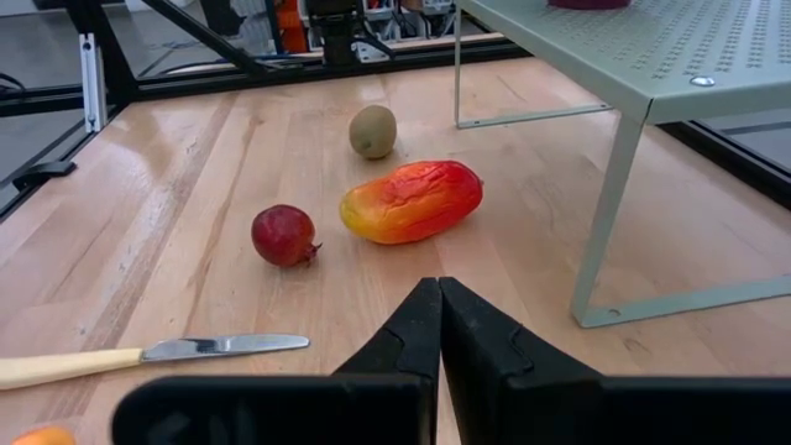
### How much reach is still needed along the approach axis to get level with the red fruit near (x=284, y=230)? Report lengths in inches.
7.4 inches.

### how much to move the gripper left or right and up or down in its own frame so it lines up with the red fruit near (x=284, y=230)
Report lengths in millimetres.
Left: 98 millimetres; down: 56 millimetres.

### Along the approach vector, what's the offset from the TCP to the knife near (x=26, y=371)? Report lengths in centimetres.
10.6 centimetres.

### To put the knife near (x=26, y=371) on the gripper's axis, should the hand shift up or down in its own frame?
Down.

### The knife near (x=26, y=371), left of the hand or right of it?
Left.

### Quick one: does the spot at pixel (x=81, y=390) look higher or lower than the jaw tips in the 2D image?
Lower.

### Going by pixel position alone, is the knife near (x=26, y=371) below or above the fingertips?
Below.

